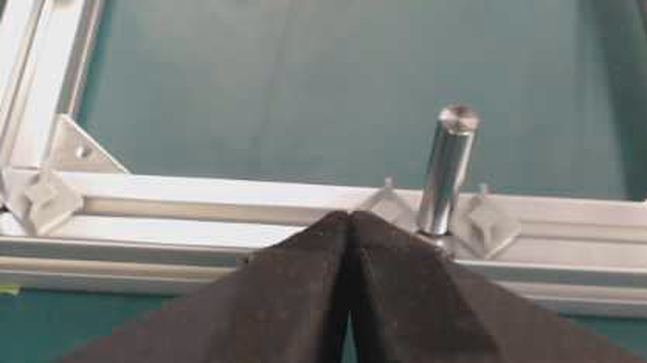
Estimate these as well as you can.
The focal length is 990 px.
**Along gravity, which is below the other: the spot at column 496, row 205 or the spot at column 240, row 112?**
The spot at column 240, row 112

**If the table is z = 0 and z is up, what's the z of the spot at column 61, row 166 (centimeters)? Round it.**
2 centimetres

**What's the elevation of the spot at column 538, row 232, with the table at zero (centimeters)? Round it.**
2 centimetres

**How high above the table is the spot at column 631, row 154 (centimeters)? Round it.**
0 centimetres

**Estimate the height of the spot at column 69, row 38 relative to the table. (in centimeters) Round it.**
2 centimetres

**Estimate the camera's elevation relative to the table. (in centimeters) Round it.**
29 centimetres

